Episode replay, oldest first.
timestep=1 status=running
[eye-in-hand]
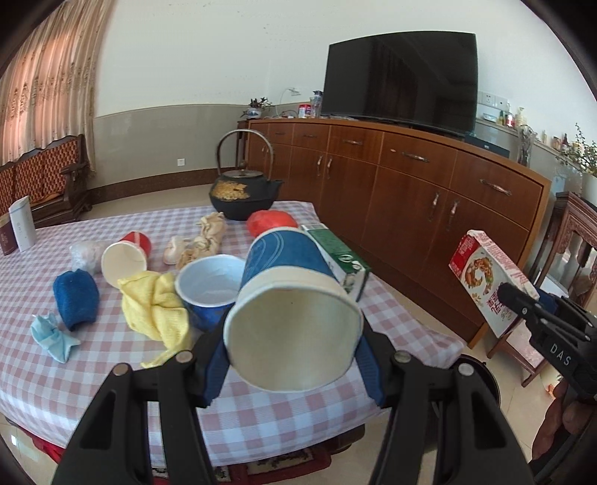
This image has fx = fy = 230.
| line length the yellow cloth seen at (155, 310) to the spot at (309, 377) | 15.2 centimetres |
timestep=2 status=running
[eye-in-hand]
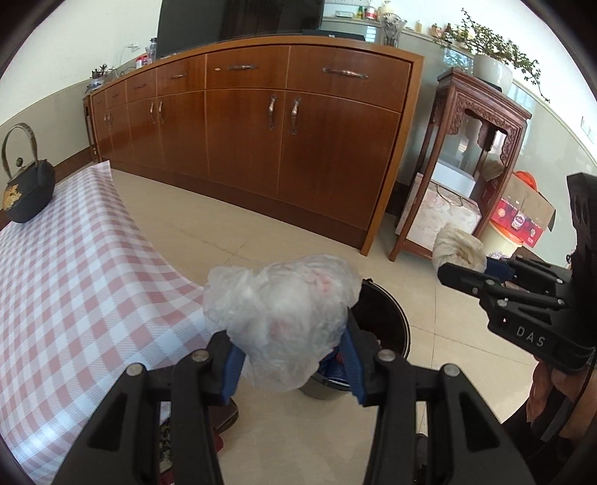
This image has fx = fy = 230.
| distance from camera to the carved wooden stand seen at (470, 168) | 79.0 centimetres |
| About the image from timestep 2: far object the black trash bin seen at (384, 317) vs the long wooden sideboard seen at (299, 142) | The long wooden sideboard |
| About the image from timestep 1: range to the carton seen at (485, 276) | 15.2 centimetres |
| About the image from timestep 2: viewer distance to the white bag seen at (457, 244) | 14.1 centimetres |
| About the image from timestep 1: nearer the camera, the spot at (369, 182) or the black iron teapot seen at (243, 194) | The black iron teapot seen at (243, 194) |
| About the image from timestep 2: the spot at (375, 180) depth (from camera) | 68.9 centimetres |
